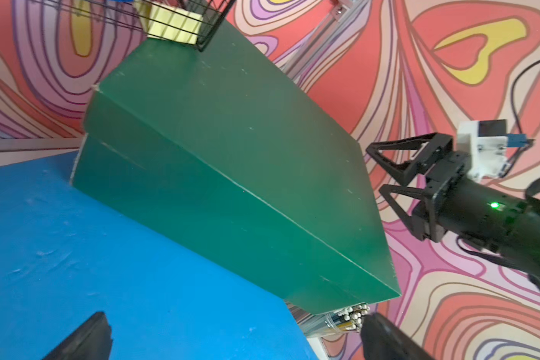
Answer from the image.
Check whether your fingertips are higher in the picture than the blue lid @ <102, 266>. No.
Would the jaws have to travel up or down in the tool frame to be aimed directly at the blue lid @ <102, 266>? Move down.
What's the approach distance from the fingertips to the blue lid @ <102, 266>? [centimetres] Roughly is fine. 11 centimetres more.
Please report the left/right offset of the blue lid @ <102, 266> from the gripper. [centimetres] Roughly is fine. Estimate: 12 centimetres to the left.
